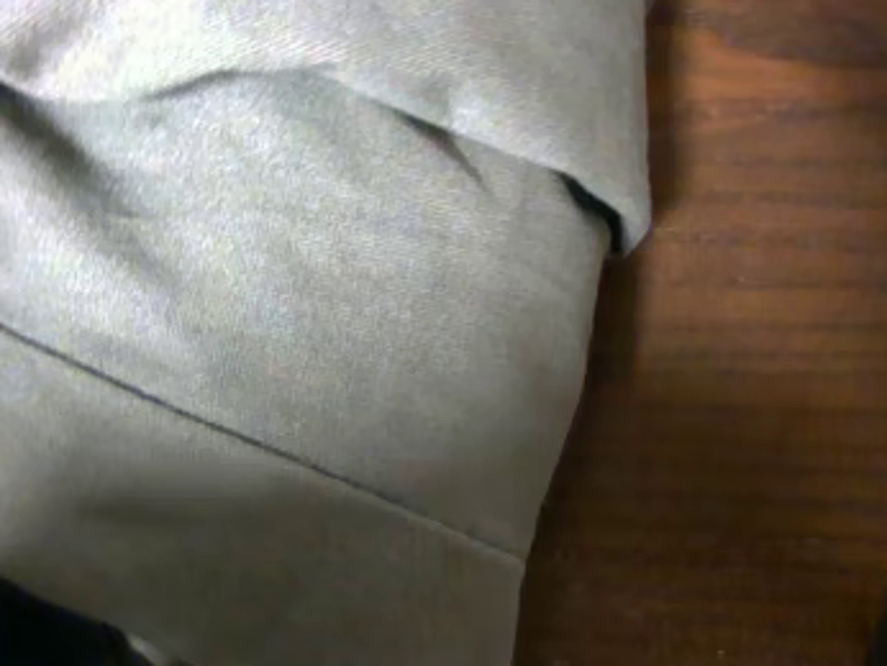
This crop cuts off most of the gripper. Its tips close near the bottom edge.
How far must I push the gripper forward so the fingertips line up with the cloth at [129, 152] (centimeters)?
2.6 cm

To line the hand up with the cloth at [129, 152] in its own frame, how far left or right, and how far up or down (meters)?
0.039 m to the left, then 0.050 m up

